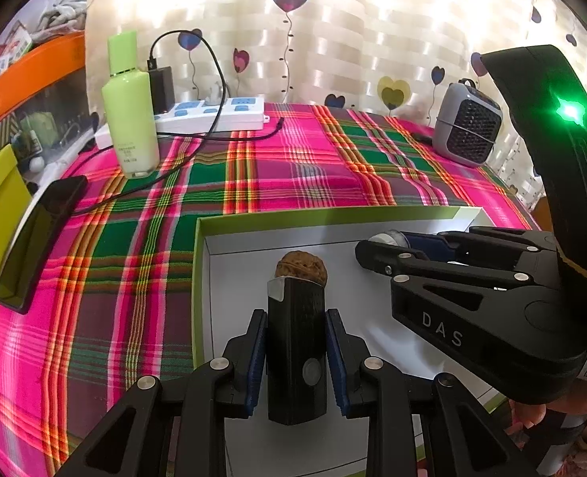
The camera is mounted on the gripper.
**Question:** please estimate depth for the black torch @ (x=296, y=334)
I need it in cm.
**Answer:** Around 9.5 centimeters.

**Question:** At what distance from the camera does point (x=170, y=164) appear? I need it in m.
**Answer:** Around 0.230 meters.

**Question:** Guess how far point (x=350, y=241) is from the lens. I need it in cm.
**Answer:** Around 17.5 centimeters.

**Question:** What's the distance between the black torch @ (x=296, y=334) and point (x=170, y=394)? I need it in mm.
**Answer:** Around 55 millimeters.

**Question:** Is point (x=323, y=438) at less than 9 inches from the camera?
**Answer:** Yes.

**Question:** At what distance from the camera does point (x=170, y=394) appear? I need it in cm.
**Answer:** Around 6.0 centimeters.

